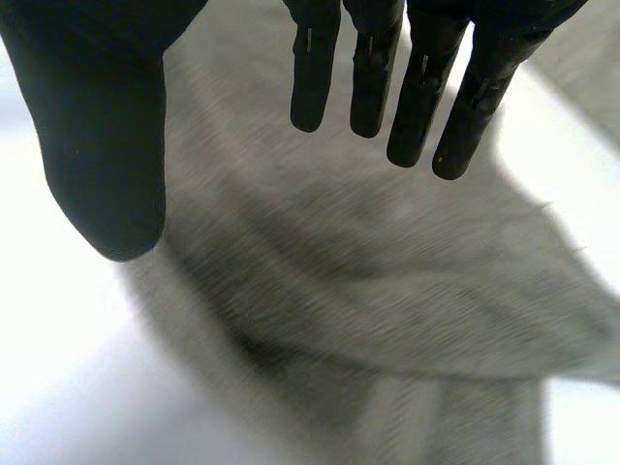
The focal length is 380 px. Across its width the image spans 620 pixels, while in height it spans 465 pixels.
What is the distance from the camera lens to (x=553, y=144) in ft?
1.68

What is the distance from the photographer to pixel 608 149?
56.7 cm

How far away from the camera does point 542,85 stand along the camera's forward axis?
2.004 feet

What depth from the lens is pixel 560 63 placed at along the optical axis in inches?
23.64

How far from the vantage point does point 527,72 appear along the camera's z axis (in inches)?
24.41

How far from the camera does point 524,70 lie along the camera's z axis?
619 millimetres

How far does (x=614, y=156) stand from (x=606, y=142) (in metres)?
0.03

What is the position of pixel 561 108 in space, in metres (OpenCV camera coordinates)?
(0.397, -0.189, 0.589)

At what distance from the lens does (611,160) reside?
55.0 cm

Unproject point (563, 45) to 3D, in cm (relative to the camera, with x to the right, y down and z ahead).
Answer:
(40.2, -28.9, 59.2)

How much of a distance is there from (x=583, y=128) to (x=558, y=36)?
152 millimetres

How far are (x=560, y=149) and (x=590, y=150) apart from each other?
0.07 metres

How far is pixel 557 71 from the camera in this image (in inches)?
23.89

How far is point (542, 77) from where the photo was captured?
0.62 m

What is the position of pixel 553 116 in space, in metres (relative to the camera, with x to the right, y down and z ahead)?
(0.366, -0.167, 0.560)
